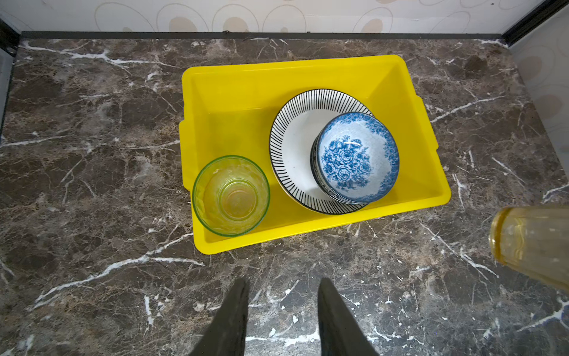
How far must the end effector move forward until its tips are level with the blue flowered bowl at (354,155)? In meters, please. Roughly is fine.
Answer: 0.23 meters
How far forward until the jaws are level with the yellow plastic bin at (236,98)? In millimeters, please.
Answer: 309 millimeters
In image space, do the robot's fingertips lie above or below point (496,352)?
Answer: above
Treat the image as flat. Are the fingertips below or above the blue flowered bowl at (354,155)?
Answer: below
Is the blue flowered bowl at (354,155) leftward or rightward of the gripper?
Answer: right
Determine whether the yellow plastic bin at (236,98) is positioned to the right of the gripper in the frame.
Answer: no
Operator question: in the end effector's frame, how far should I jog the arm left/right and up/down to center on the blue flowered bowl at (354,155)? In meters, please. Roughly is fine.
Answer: 0.12 meters right, 0.02 meters down
